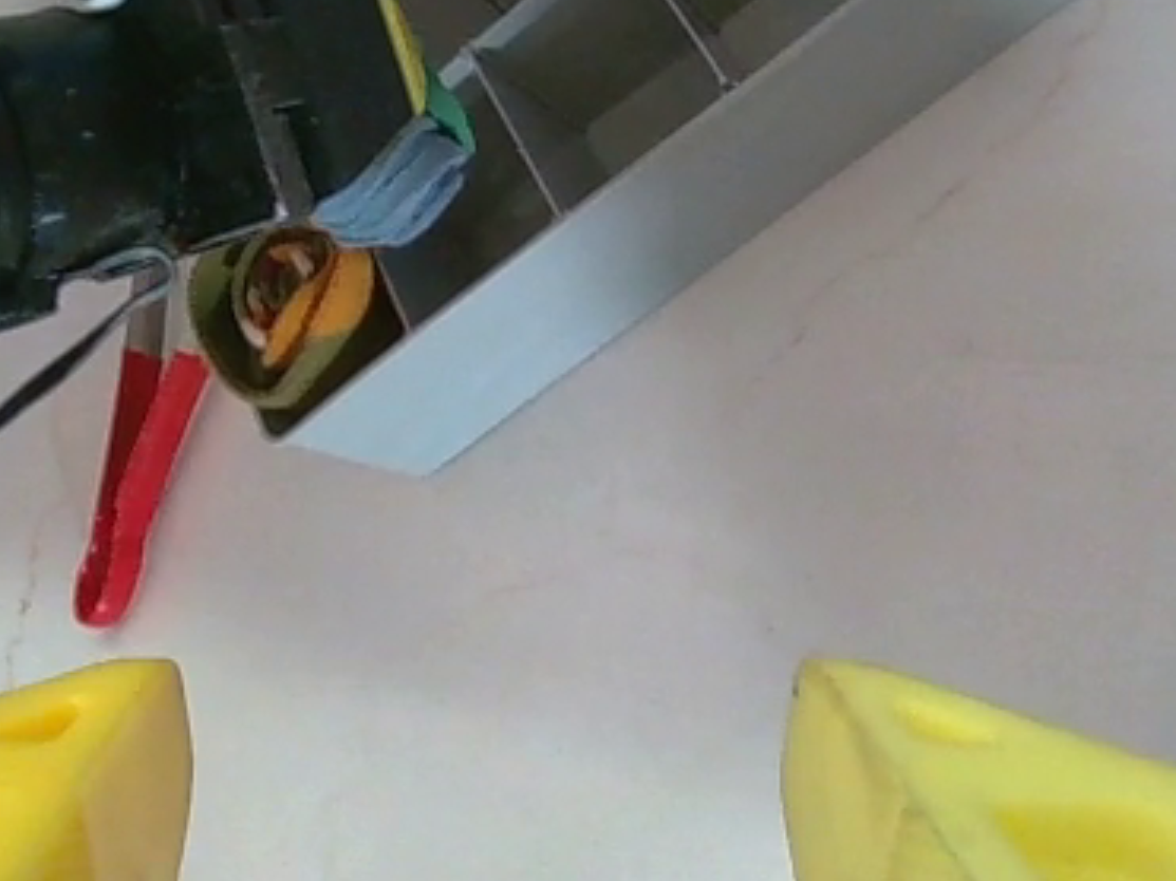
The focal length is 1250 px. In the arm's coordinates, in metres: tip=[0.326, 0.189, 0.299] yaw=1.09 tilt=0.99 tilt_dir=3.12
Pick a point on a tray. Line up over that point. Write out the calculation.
Tray: pixel (794, 122)
Where the gripper would land: (1110, 766)
Offset right in the picture ≈ -0.048 m
Offset up in the picture ≈ 0.177 m
Picture right, in the arm's axes = (cos(yaw), sin(yaw)) = (cos(1.09), sin(1.09)) = (0.462, 0.887)
Picture up, in the arm's axes = (-sin(yaw), cos(yaw)) = (-0.887, 0.462)
Move = offset right × picture right + offset up × picture up = -0.048 × (0.462, 0.887) + 0.177 × (-0.887, 0.462) = (-0.179, 0.039) m
Target = tip + move = (0.326, 0.189) + (-0.179, 0.039) = (0.147, 0.228) m
Length of the move = √((-0.179)² + 0.039²) = 0.183 m
Lined up before the move (within 0.02 m)? 0.183 ≥ 0.02, so no
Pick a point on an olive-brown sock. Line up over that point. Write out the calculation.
Olive-brown sock: pixel (286, 305)
Where the gripper would land: (1110, 766)
Offset right in the picture ≈ -0.196 m
Offset up in the picture ≈ 0.132 m
Picture right, in the arm's axes = (cos(yaw), sin(yaw)) = (cos(1.09), sin(1.09)) = (0.462, 0.887)
Picture up, in the arm's axes = (-sin(yaw), cos(yaw)) = (-0.887, 0.462)
Move = offset right × picture right + offset up × picture up = -0.196 × (0.462, 0.887) + 0.132 × (-0.887, 0.462) = (-0.208, -0.113) m
Target = tip + move = (0.326, 0.189) + (-0.208, -0.113) = (0.118, 0.076) m
Length of the move = √((-0.208)² + (-0.113)²) = 0.237 m
Lined up before the move (within 0.02 m)? 0.237 ≥ 0.02, so no
